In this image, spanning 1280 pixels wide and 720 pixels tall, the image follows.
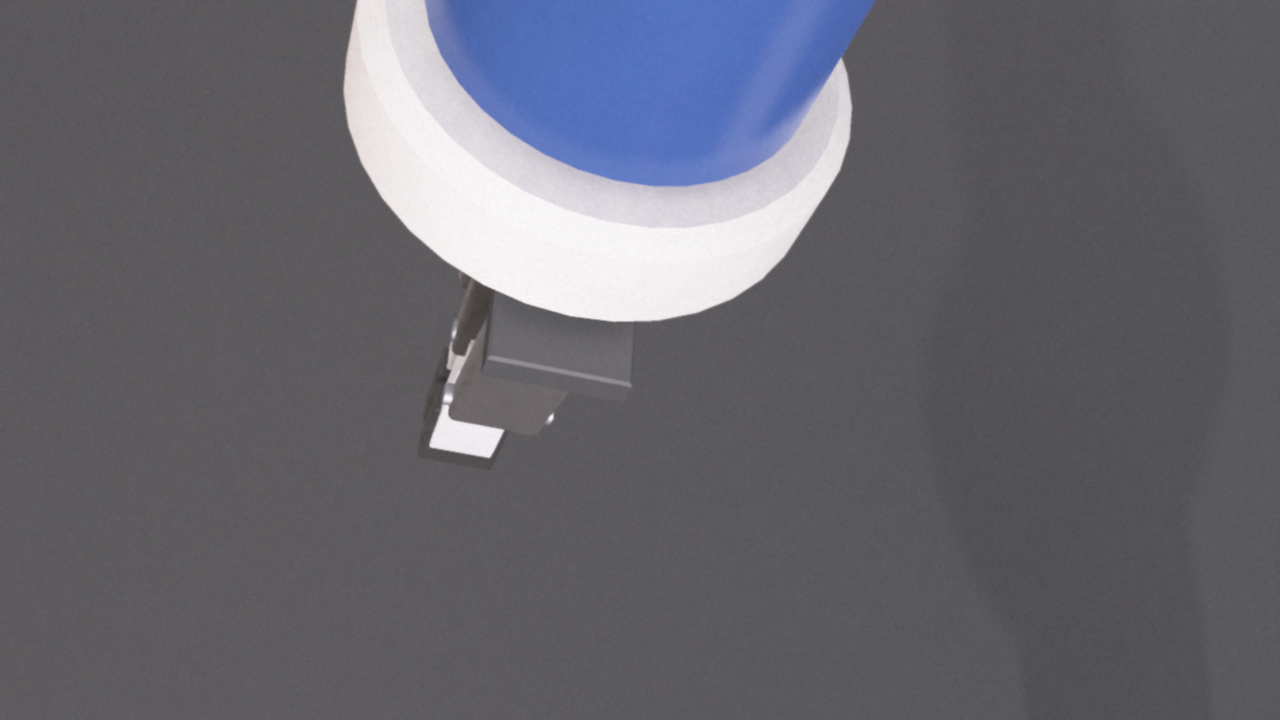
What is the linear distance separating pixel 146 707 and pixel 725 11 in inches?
22.12

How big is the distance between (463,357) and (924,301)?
0.50m

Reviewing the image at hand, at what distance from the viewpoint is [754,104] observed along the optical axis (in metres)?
0.21

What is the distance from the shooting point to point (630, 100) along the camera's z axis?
8.07 inches

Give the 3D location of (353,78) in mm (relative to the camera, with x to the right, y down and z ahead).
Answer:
(-45, -44, 234)

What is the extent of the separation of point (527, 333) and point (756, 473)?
0.49 metres

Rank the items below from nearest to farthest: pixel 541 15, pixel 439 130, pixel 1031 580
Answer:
1. pixel 541 15
2. pixel 439 130
3. pixel 1031 580

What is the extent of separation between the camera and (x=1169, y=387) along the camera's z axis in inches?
29.39

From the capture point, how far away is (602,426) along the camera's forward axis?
2.400ft

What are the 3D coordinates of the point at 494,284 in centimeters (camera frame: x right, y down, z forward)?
(-2.3, -1.2, 23.2)

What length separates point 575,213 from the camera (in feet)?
0.72

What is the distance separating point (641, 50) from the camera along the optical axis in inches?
7.75

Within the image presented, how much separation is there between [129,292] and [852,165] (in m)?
0.38

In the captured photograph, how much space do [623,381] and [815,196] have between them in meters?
0.04

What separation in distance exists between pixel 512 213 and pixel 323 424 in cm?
53.2

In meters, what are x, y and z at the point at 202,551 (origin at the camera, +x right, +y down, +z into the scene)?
(-0.204, 0.089, 0.698)

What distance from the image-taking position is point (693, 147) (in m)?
0.21

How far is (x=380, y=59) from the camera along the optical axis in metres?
0.23

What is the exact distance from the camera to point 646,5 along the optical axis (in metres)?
0.19

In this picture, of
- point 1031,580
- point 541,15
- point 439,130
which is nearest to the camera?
point 541,15

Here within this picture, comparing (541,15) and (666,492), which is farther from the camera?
(666,492)

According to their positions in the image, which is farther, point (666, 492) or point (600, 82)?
point (666, 492)
